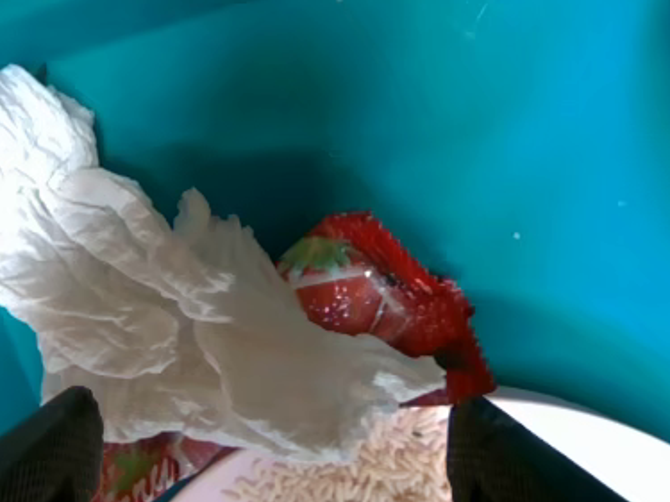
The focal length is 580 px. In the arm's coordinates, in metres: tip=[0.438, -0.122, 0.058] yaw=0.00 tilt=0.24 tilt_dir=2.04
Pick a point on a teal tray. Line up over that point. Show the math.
Teal tray: at (333, 56)
Spot straight below the gripper: (279, 377)
Gap right in the picture ≈ 0.008 m
Gap up in the picture ≈ 0.059 m
Picture right, in the arm's axes = (cos(yaw), sin(yaw)) = (cos(0.00), sin(0.00)) = (1.000, 0.000)
Picture up, in the arm's axes = (-sin(yaw), cos(yaw)) = (0.000, 1.000)
Move = gap right × picture right + gap up × picture up = 0.008 × (1.000, 0.000) + 0.059 × (0.000, 1.000) = (0.008, 0.059) m
Target = tip + move = (0.438, -0.122) + (0.008, 0.059) = (0.446, -0.063) m
Length of the move = √(0.008² + 0.059²) = 0.060 m
Lined up before moving (within 0.02 m)? 0.060 ≥ 0.02, so no
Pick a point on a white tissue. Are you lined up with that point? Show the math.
White tissue: at (161, 311)
Spot straight below the gripper: (279, 377)
Gap right in the picture ≈ -0.026 m
Gap up in the picture ≈ 0.006 m
Picture right, in the arm's axes = (cos(yaw), sin(yaw)) = (cos(0.00), sin(0.00)) = (1.000, 0.000)
Picture up, in the arm's axes = (-sin(yaw), cos(yaw)) = (0.000, 1.000)
Move = gap right × picture right + gap up × picture up = -0.026 × (1.000, 0.000) + 0.006 × (0.000, 1.000) = (-0.026, 0.006) m
Target = tip + move = (0.438, -0.122) + (-0.026, 0.006) = (0.412, -0.116) m
Length of the move = √((-0.026)² + 0.006²) = 0.027 m
Lined up (within 0.02 m)? 0.027 ≥ 0.02, so no
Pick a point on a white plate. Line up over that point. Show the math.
White plate: at (654, 476)
Spot straight below the gripper: (279, 377)
Gap right in the picture ≈ 0.087 m
Gap up in the picture ≈ -0.037 m
Picture right, in the arm's axes = (cos(yaw), sin(yaw)) = (cos(0.00), sin(0.00)) = (1.000, 0.000)
Picture up, in the arm's axes = (-sin(yaw), cos(yaw)) = (0.000, 1.000)
Move = gap right × picture right + gap up × picture up = 0.087 × (1.000, 0.000) + (-0.037) × (0.000, 1.000) = (0.087, -0.037) m
Target = tip + move = (0.438, -0.122) + (0.087, -0.037) = (0.525, -0.159) m
Length of the move = √(0.087² + (-0.037)²) = 0.095 m
Lined up before moving (within 0.02 m)? 0.095 ≥ 0.02, so no
